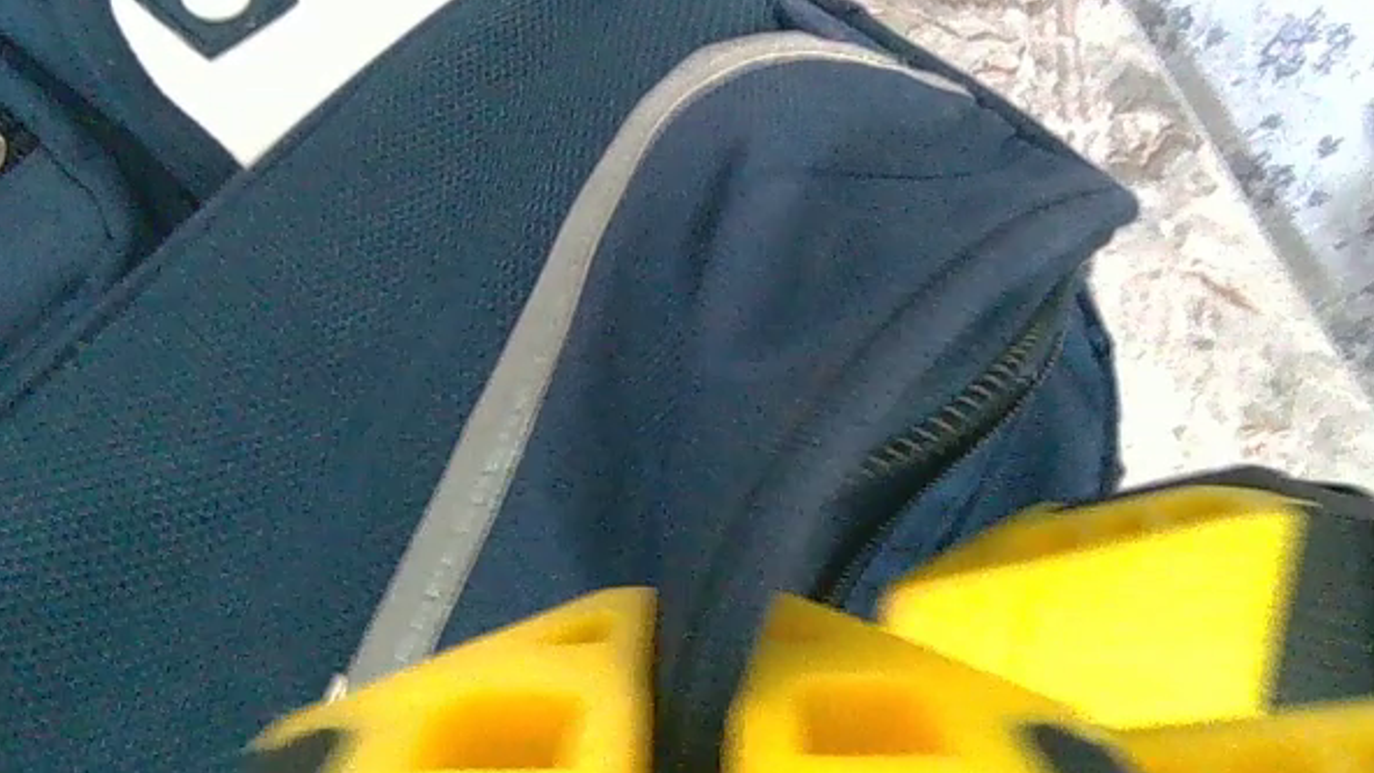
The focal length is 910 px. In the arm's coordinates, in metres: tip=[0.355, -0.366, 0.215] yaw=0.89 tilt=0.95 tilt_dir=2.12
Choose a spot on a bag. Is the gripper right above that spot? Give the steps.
Bag: at (439, 210)
Spot straight below the gripper: (388, 680)
Error right in the picture ~ -0.023 m, ignoring height (the point only appears right of the landing spot because of the viewpoint)
Error up in the picture ~ 0.062 m
Picture right, in the arm's axes = (cos(yaw), sin(yaw)) = (cos(0.89), sin(0.89)) = (0.629, 0.777)
Picture up, in the arm's axes = (-sin(yaw), cos(yaw)) = (-0.777, 0.629)
Move = error right * picture right + error up * picture up = -0.023 * (0.629, 0.777) + 0.062 * (-0.777, 0.629) = (-0.063, 0.021) m
Goal = tip + move = (0.355, -0.366) + (-0.063, 0.021) = (0.292, -0.345) m
Distance to move = sqrt((-0.063)**2 + 0.021**2) = 0.066 m
Lined up (within 0.02 m)? 0.066 >= 0.02, so no
